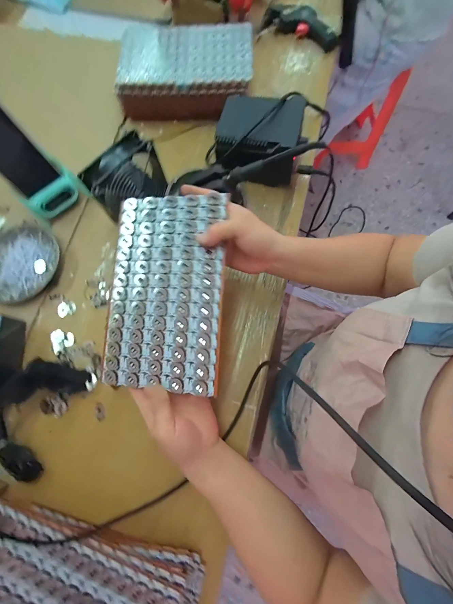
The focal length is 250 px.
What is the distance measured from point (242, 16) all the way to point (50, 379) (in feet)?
2.58

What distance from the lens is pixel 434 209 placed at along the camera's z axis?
1.38m

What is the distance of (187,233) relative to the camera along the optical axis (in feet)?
1.05

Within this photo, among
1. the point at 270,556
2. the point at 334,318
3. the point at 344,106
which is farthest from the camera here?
the point at 344,106

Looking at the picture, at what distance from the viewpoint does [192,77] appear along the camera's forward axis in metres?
0.46

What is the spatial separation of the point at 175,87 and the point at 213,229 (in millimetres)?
363

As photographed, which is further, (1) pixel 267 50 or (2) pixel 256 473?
(1) pixel 267 50

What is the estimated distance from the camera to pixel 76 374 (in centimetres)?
38.2

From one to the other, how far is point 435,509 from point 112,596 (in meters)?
0.35

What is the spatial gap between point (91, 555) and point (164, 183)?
530 mm

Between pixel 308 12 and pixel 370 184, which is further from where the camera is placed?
pixel 370 184

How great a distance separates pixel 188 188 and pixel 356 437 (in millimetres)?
328

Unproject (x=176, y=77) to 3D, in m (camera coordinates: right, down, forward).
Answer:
(-0.091, -0.413, 0.458)

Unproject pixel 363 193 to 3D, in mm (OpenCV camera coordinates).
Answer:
(785, -618, 1425)

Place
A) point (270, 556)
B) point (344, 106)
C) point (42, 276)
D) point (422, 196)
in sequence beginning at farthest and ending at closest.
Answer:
point (422, 196)
point (344, 106)
point (42, 276)
point (270, 556)

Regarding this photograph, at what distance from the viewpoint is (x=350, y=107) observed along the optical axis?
1109 mm

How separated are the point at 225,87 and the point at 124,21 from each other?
0.41m

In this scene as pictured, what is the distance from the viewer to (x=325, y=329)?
0.51 m

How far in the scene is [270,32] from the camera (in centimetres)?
59.5

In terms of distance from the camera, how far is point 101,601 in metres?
0.27

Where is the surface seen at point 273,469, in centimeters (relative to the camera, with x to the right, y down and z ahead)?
(9.0, 32.2, 47.9)

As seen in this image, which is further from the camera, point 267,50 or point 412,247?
point 267,50

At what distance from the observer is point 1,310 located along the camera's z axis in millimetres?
413
